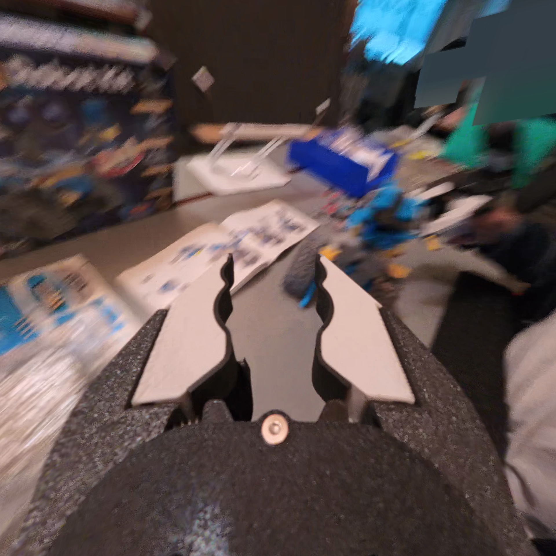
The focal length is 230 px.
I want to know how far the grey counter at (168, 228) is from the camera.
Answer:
0.408 m
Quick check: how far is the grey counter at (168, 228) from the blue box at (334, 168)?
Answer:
0.478 m
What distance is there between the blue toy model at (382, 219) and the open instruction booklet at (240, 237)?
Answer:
0.303 m
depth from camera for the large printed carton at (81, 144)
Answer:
0.278 m
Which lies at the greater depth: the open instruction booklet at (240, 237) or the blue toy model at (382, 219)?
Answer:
The open instruction booklet
